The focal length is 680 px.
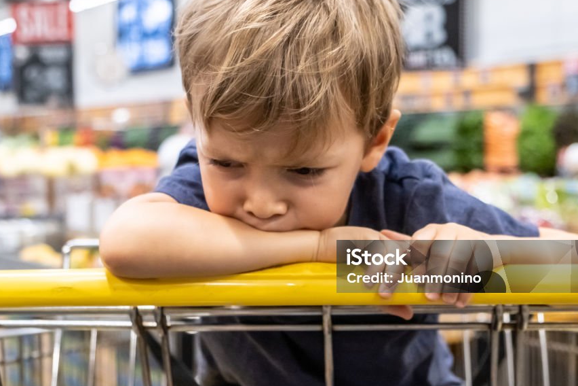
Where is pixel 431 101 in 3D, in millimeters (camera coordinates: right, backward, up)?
(1202, -5757, 769)

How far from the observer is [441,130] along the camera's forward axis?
4911 mm

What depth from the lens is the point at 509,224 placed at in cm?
114

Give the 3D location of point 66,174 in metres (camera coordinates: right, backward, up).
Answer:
(-1.35, -4.09, 0.11)

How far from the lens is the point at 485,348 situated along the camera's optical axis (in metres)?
1.75

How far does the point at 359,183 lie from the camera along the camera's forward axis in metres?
1.19

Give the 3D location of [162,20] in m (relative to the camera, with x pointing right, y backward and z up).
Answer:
(-1.49, -7.95, 2.03)

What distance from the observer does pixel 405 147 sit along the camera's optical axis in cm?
498

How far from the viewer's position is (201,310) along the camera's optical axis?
2.59 ft

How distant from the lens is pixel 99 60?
23.2 feet

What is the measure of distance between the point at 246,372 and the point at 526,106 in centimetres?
414

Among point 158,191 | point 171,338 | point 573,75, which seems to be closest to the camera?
point 158,191

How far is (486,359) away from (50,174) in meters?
3.51

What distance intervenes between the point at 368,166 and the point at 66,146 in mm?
4201

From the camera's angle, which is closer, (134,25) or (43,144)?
(43,144)

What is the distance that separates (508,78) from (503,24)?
1356 mm

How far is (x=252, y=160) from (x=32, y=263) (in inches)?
97.6

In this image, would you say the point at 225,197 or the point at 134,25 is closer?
the point at 225,197

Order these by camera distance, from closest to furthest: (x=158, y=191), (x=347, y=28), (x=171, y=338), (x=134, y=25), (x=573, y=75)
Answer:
(x=347, y=28)
(x=158, y=191)
(x=171, y=338)
(x=573, y=75)
(x=134, y=25)

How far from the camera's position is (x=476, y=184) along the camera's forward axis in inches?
153

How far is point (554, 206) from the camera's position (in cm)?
330

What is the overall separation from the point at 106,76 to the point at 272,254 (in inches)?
258

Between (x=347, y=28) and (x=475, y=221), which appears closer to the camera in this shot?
(x=347, y=28)
